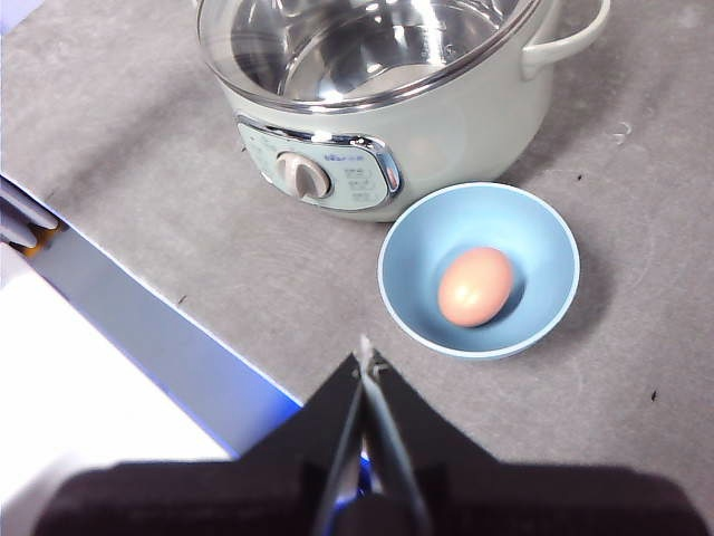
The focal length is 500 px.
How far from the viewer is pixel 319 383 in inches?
13.95

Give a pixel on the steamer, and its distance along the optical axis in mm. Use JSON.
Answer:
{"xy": [469, 123], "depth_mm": 311}

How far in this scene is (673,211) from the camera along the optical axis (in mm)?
355

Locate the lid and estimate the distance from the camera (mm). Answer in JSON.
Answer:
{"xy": [369, 44], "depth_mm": 442}

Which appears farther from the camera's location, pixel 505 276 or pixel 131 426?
pixel 131 426

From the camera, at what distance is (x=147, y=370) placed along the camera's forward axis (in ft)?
1.298

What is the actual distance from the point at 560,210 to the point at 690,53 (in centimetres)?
18.6

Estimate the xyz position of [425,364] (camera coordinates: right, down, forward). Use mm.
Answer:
(41, 67, 344)

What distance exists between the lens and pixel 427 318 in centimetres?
34.0

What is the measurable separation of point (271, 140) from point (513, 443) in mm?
245

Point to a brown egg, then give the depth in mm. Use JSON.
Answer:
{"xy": [475, 286], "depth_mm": 320}

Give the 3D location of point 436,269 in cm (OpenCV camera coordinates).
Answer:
(5.1, 0.2, 36.1)

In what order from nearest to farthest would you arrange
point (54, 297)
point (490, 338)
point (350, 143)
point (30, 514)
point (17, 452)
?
1. point (350, 143)
2. point (490, 338)
3. point (30, 514)
4. point (17, 452)
5. point (54, 297)

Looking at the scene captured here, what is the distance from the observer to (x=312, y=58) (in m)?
0.422

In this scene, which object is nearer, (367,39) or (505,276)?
(505,276)

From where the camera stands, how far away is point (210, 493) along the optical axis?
5.4cm

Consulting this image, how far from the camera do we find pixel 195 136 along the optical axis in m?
0.506

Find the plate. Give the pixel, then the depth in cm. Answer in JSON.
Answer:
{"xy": [412, 251], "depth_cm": 35.0}

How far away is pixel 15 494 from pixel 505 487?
446 mm

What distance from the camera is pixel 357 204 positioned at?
353mm

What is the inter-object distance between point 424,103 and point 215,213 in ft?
0.789
